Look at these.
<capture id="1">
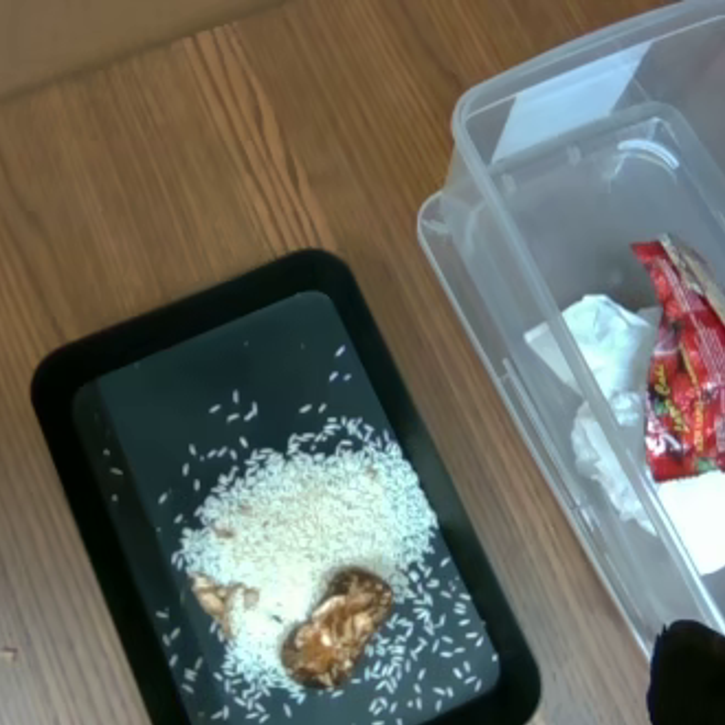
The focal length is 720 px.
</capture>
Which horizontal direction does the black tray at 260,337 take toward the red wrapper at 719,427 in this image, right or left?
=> Right
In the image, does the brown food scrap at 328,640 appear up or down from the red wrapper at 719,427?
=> Down
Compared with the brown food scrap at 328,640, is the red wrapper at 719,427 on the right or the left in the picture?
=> Right
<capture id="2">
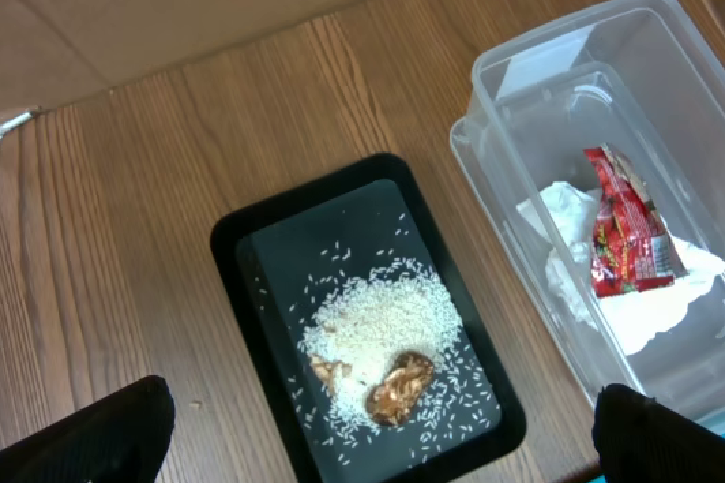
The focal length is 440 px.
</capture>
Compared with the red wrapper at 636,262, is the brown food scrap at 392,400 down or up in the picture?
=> Down
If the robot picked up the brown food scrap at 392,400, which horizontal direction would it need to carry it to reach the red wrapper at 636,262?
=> Right
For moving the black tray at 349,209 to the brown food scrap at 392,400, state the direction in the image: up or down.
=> Down
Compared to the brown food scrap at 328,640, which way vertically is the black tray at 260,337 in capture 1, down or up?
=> Up
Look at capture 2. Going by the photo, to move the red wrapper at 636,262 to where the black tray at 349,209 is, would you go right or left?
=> Left
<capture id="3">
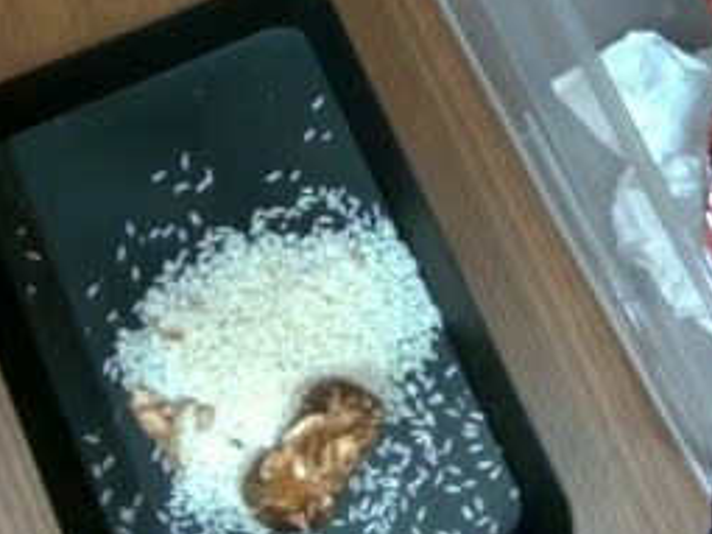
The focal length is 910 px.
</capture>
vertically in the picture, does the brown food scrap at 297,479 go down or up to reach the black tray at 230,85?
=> Up
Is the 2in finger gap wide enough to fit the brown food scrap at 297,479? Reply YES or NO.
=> YES
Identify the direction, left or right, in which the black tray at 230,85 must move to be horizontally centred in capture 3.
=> Right
